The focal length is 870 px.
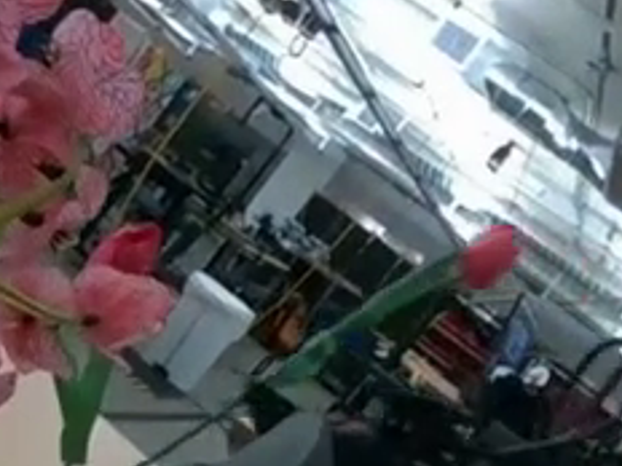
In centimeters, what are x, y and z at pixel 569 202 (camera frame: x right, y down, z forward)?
(162.8, -19.3, 533.9)

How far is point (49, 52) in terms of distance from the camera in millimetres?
197

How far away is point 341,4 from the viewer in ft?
18.419

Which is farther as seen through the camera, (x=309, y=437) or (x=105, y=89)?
(x=105, y=89)

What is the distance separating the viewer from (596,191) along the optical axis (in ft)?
17.315

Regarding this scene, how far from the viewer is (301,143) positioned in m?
5.592

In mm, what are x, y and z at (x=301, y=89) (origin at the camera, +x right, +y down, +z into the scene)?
(-39, -888, 5585)

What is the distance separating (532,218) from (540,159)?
373 mm

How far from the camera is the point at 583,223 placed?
17.410ft

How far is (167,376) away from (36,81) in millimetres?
4754

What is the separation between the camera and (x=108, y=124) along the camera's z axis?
0.671 feet

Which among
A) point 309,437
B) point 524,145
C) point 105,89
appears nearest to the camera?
point 309,437

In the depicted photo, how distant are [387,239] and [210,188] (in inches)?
45.81

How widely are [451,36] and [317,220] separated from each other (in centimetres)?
143.0

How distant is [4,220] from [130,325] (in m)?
0.058

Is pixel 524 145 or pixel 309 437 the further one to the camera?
pixel 524 145

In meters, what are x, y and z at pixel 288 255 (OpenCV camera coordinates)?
(-0.127, 0.151, 5.530)

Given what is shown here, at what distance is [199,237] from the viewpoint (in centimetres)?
562.6

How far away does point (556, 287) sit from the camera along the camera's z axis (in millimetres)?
5283

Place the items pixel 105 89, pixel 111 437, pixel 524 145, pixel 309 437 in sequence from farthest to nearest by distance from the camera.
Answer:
1. pixel 524 145
2. pixel 111 437
3. pixel 105 89
4. pixel 309 437

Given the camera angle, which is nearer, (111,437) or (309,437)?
(309,437)

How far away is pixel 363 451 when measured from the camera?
0.521 m

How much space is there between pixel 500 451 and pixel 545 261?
4.951 meters
